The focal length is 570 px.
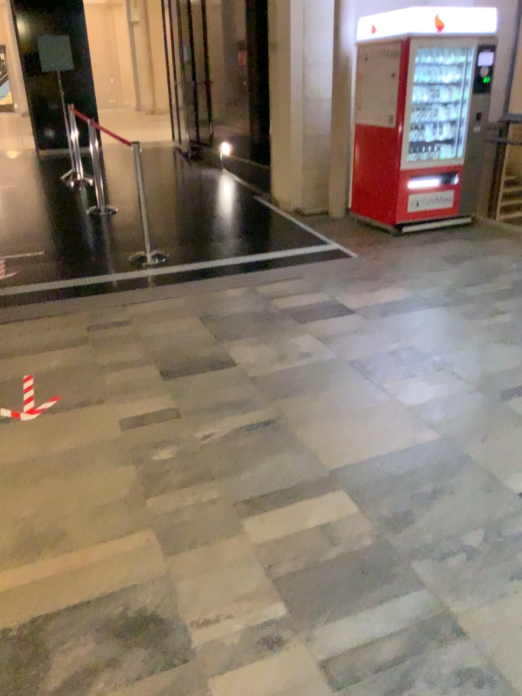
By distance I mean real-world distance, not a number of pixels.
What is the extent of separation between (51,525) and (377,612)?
4.06 feet

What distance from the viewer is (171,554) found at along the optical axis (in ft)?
6.66

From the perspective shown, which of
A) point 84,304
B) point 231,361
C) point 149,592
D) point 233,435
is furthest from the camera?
point 84,304

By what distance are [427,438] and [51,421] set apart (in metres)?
1.82

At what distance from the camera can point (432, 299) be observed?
14.2 ft

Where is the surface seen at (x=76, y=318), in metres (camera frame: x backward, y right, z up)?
(-4.11, -1.32, 0.16)

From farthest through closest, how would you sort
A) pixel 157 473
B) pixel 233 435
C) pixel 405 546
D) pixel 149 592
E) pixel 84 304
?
pixel 84 304, pixel 233 435, pixel 157 473, pixel 405 546, pixel 149 592

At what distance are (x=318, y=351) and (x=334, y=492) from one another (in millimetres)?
1334

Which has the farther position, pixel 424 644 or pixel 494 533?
pixel 494 533

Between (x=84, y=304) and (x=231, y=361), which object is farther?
(x=84, y=304)

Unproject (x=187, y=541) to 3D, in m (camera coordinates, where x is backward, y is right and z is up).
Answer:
(-2.09, -0.26, -0.73)

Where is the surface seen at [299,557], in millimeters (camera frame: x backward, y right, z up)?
(-2004, 137, -757)

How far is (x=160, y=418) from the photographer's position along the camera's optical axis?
2.87 m

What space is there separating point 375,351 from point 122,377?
151 cm

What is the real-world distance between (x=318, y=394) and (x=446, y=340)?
42.5 inches

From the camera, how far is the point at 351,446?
2613mm

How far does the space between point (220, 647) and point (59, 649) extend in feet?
1.55

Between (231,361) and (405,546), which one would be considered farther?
(231,361)

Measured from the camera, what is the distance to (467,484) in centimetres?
233

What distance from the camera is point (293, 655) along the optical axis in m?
1.66

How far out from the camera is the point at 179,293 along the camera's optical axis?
4.55m

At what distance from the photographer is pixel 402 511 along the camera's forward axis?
2205 mm

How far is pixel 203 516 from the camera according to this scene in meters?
2.21
